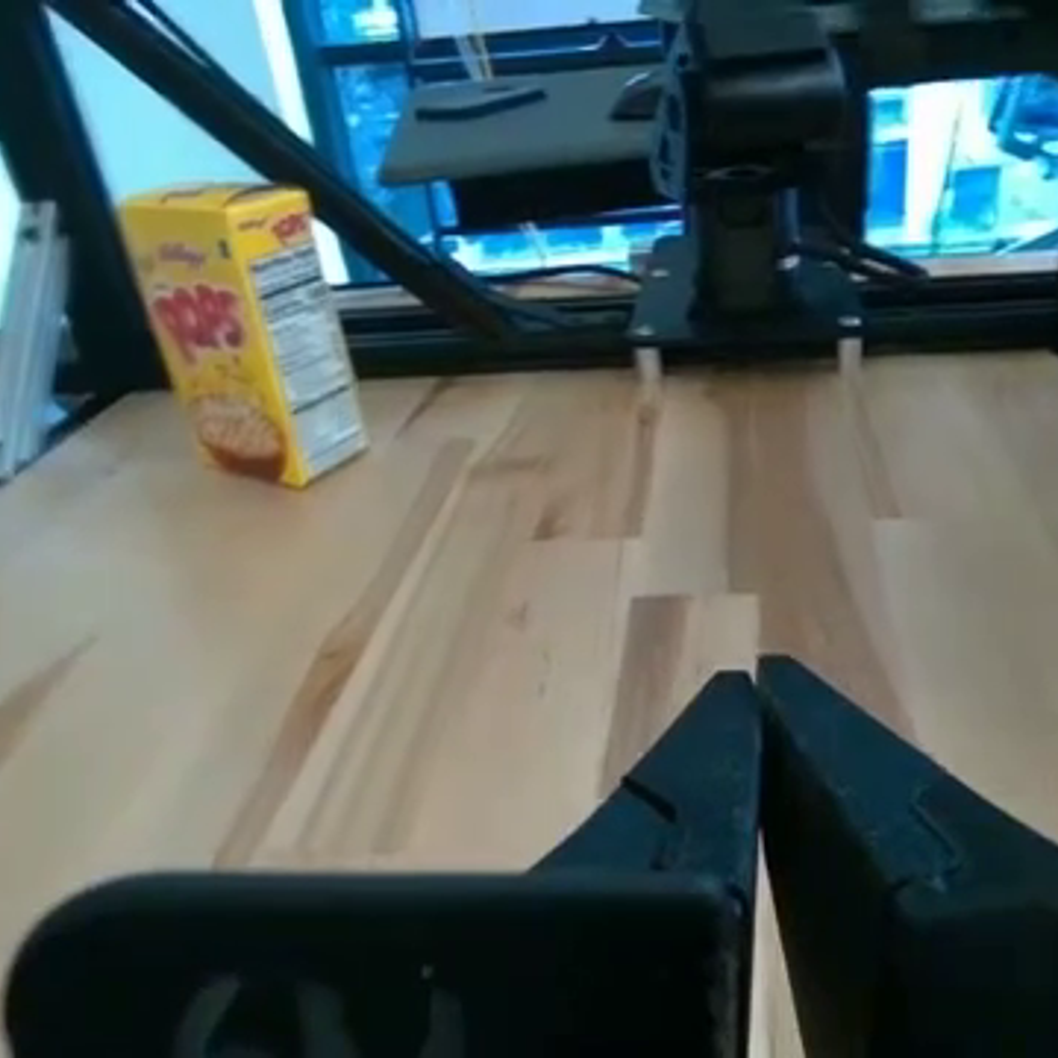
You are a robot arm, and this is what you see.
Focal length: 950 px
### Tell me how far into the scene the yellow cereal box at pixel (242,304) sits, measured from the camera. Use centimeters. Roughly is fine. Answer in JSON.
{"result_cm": 39}

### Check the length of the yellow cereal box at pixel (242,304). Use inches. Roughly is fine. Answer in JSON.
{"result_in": 5}

